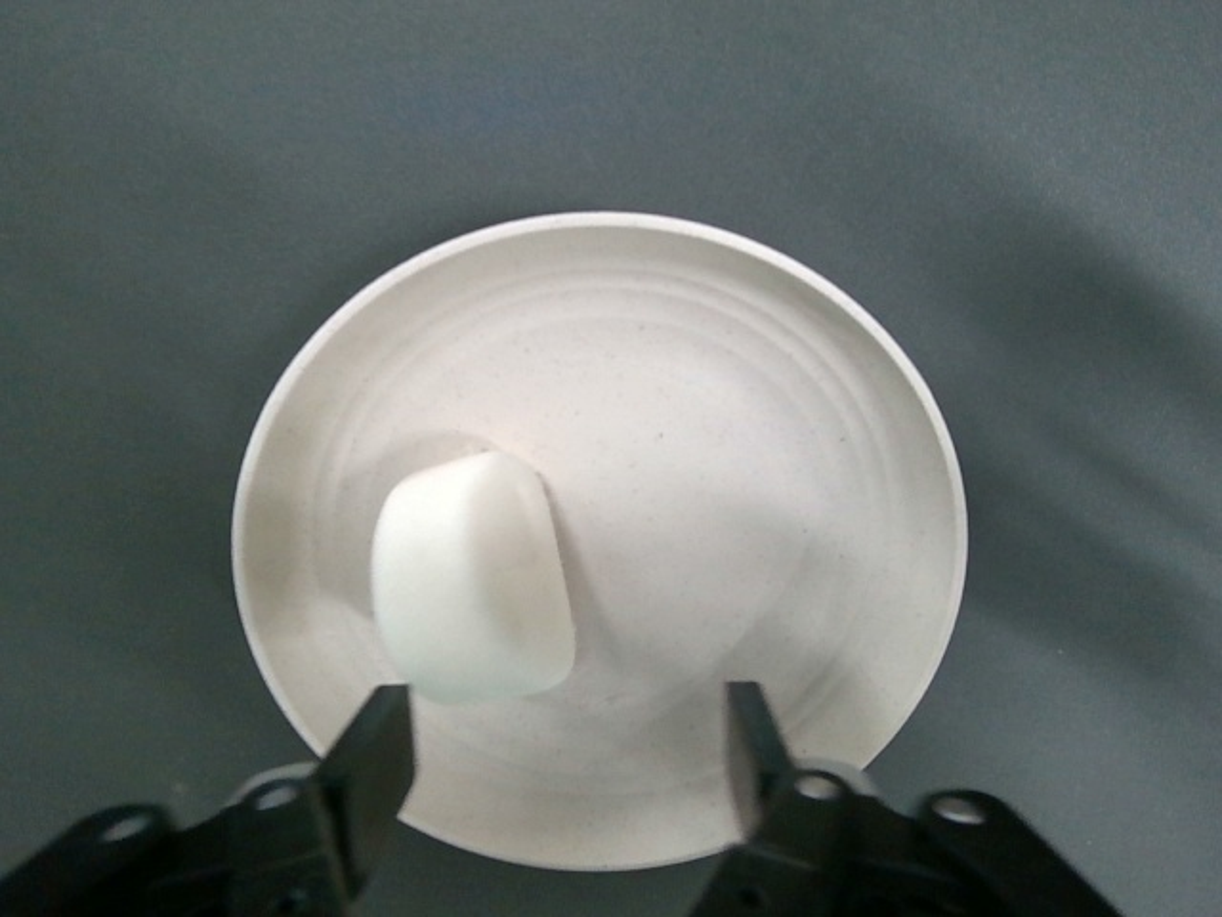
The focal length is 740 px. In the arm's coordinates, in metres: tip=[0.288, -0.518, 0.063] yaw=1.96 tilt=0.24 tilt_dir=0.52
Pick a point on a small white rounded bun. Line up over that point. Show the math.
Small white rounded bun: at (474, 574)
Going straight down, the gripper lands at: (574, 621)
Gap right in the picture ≈ -0.023 m
Gap up in the picture ≈ 0.028 m
Picture right, in the arm's axes = (cos(yaw), sin(yaw)) = (cos(1.96), sin(1.96)) = (-0.379, 0.925)
Picture up, in the arm's axes = (-sin(yaw), cos(yaw)) = (-0.925, -0.379)
Move = gap right × picture right + gap up × picture up = -0.023 × (-0.379, 0.925) + 0.028 × (-0.925, -0.379) = (-0.017, -0.032) m
New position = tip + move = (0.288, -0.518) + (-0.017, -0.032) = (0.271, -0.550) m
Distance to move = √((-0.017)² + (-0.032)²) = 0.036 m
Lined up before moving (within 0.02 m)? 0.036 ≥ 0.02, so no
